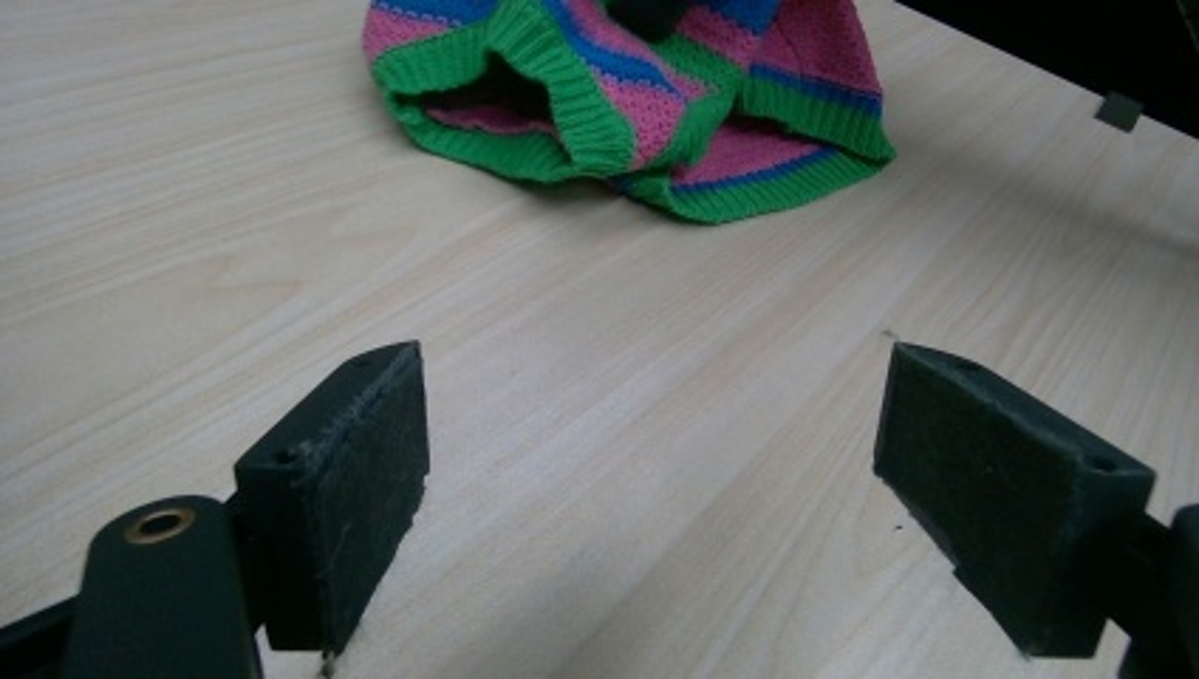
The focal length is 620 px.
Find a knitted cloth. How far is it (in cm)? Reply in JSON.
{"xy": [716, 117], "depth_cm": 23.7}
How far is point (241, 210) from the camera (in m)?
0.20
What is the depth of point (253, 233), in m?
0.20
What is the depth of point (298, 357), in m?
0.17
